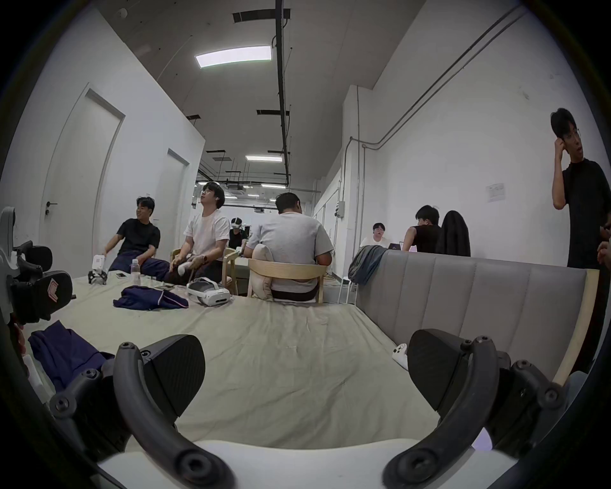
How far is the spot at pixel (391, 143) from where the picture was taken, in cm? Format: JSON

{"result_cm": 307.2}

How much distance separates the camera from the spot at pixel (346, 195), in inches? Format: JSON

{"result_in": 162.2}

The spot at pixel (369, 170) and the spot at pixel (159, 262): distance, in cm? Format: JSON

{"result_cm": 423.2}

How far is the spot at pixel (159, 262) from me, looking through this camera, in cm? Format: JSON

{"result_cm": 139.2}

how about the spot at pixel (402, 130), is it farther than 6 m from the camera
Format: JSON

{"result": false}

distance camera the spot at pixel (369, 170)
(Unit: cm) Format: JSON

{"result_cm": 379.8}

